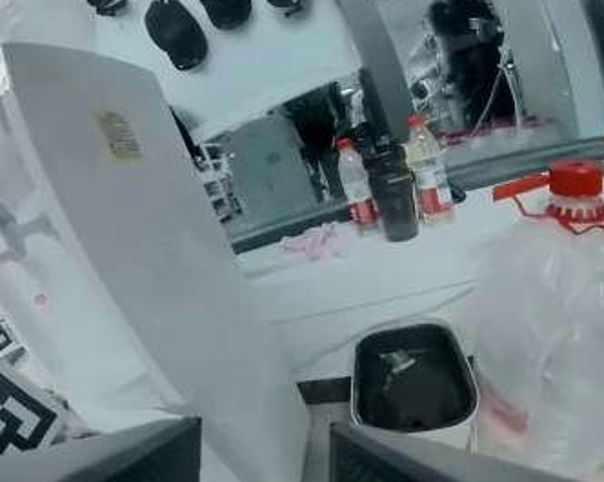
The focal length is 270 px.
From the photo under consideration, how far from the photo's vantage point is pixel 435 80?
80.2 cm

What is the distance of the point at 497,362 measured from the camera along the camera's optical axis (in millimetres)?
311

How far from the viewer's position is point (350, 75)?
0.76m

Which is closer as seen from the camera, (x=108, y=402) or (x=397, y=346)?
(x=108, y=402)

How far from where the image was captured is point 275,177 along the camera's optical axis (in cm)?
95.0

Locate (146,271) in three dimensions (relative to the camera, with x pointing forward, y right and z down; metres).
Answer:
(0.273, -0.170, 0.030)

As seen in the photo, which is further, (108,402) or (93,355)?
(93,355)

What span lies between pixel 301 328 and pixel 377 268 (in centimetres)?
21.3

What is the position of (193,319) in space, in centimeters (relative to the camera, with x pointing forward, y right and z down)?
(32.8, -13.9, 9.9)

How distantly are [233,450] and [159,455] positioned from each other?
32.3 cm

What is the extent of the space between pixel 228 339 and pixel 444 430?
1.124ft

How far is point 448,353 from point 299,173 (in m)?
0.69

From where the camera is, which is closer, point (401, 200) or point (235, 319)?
point (235, 319)

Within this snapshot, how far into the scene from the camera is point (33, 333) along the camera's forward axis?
0.29 meters

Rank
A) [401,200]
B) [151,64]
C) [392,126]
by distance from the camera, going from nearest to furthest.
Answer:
[401,200] < [392,126] < [151,64]

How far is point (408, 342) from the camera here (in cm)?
54.9

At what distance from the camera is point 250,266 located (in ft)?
2.39

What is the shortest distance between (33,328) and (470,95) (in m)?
1.25

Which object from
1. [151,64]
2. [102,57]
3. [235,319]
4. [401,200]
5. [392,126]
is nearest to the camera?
[102,57]

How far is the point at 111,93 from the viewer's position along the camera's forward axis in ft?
0.96

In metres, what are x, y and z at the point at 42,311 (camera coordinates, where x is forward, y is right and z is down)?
(0.293, -0.378, 0.091)

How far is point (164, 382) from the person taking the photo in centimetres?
25.2

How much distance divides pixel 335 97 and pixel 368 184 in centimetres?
36.4
